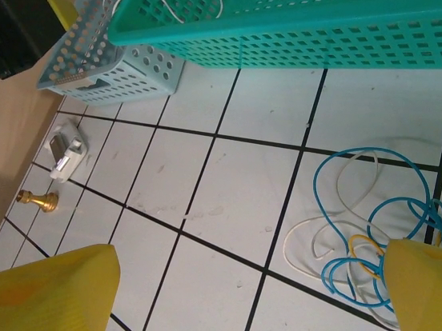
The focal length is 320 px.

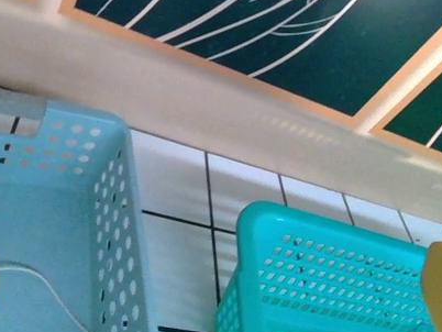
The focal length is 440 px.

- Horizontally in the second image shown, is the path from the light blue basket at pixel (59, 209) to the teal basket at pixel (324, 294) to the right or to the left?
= right
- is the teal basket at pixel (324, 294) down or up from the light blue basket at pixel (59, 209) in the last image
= down
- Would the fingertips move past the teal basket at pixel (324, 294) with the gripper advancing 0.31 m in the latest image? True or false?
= True.
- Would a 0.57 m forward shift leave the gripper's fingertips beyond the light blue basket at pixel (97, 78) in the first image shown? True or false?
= True.
